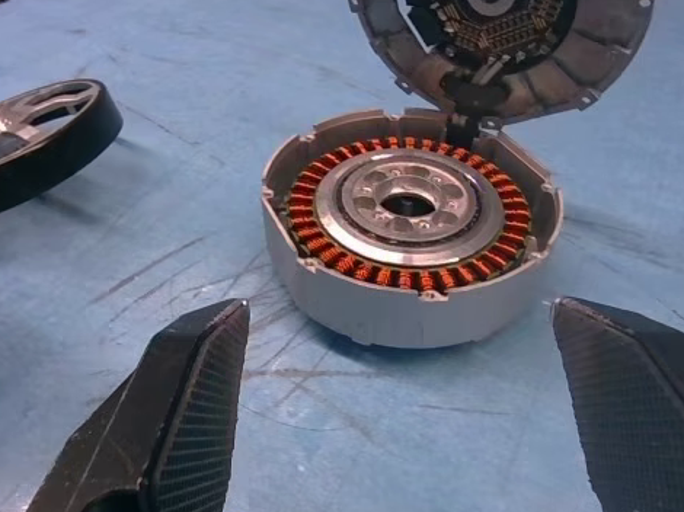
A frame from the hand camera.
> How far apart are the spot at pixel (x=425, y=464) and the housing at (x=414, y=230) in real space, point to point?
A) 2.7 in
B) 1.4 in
A
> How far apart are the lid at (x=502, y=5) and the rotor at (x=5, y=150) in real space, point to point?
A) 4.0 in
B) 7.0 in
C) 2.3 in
B
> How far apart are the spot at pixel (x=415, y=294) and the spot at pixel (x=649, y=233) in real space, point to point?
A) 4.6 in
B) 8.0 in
A
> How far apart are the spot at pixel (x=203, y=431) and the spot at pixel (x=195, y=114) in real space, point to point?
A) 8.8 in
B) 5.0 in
A
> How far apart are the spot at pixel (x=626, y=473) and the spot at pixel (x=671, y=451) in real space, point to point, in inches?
0.5 in
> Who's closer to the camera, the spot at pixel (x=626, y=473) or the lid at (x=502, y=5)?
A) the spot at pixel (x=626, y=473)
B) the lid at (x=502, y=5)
A
